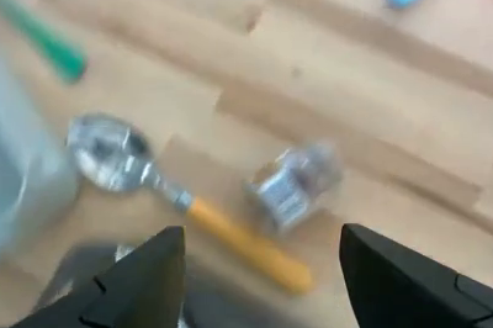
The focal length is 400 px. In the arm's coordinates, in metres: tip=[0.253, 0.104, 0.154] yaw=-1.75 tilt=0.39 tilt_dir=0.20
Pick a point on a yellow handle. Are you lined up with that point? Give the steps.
Yellow handle: at (248, 244)
Going straight down, the gripper lands at: (283, 211)
Gap right in the image ≈ -0.024 m
Gap up in the image ≈ -0.026 m
Image right, in the arm's axes = (cos(yaw), sin(yaw)) = (cos(-1.75), sin(-1.75)) = (-0.178, -0.984)
Image up, in the arm's axes = (-sin(yaw), cos(yaw)) = (0.984, -0.178)
Move = gap right × image right + gap up × image up = -0.024 × (-0.178, -0.984) + (-0.026) × (0.984, -0.178) = (-0.021, 0.028) m
Target = tip + move = (0.253, 0.104) + (-0.021, 0.028) = (0.232, 0.132) m
Length of the move = √((-0.021)² + 0.028²) = 0.035 m
Lined up (within 0.02 m)? 0.035 ≥ 0.02, so no
